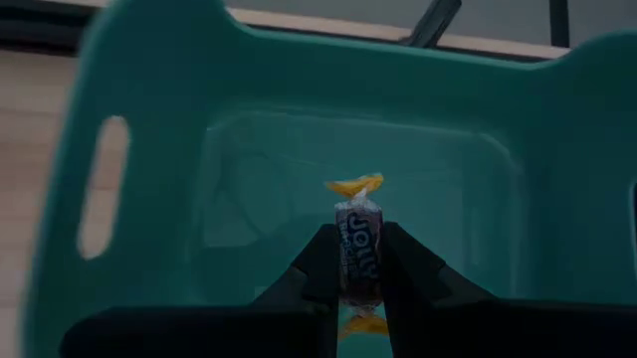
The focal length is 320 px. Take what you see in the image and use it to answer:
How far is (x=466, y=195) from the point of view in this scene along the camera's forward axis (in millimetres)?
177

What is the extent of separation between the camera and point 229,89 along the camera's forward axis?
0.538 feet

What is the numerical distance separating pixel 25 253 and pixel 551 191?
264mm

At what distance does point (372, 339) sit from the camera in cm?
16.3

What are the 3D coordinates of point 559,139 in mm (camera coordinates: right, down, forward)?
(111, -19, 149)

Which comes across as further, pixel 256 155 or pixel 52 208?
pixel 256 155

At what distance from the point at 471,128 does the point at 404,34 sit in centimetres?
6.8

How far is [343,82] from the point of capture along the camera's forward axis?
0.514ft

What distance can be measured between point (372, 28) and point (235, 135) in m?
0.101

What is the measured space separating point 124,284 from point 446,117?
0.550 feet

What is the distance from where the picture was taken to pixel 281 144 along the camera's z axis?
0.173m

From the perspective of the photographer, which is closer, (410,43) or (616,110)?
(616,110)

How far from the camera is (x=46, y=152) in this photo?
16.8cm

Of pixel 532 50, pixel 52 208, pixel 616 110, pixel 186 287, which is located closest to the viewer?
pixel 52 208

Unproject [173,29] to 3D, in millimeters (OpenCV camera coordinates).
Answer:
(-54, -56, 118)

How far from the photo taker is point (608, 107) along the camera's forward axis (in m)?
0.128

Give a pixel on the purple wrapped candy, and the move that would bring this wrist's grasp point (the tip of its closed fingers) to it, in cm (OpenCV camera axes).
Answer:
[355, 261], offset (0.0, 0.5, -1.4)

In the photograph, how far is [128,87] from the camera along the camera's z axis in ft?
0.368
